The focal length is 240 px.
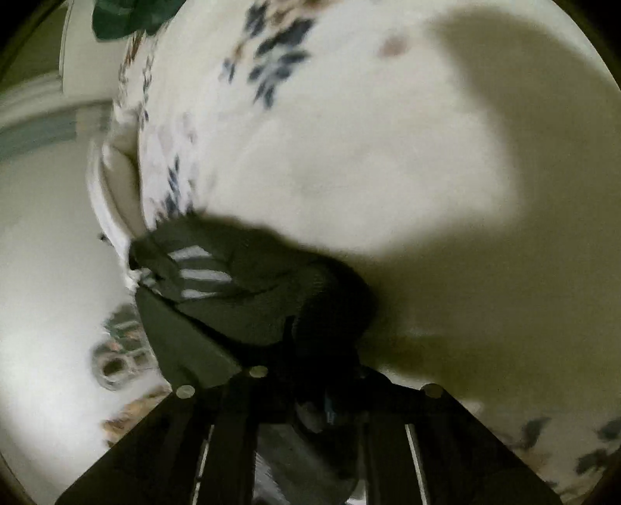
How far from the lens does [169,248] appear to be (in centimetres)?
22.0

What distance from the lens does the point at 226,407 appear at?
61 millimetres

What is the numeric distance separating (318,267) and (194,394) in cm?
7.2

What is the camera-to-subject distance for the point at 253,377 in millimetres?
81

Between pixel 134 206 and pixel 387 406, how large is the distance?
437 millimetres

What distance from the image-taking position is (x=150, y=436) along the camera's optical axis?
45 mm

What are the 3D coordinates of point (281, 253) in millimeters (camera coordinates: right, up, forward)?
(-14, 6, 123)

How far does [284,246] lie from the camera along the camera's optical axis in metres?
0.12

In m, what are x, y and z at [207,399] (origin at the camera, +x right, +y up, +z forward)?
(-0.034, -0.045, 0.066)

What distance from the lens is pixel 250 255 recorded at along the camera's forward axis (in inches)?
5.48

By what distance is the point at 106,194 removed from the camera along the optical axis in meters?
0.29

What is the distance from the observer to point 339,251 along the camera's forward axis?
103 mm

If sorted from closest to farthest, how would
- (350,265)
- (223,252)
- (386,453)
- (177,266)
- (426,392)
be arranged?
(386,453), (426,392), (350,265), (223,252), (177,266)

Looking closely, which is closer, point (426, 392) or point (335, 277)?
point (426, 392)

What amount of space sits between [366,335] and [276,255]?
0.06 m

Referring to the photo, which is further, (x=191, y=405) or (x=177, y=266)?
(x=177, y=266)

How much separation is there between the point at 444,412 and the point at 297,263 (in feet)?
0.30
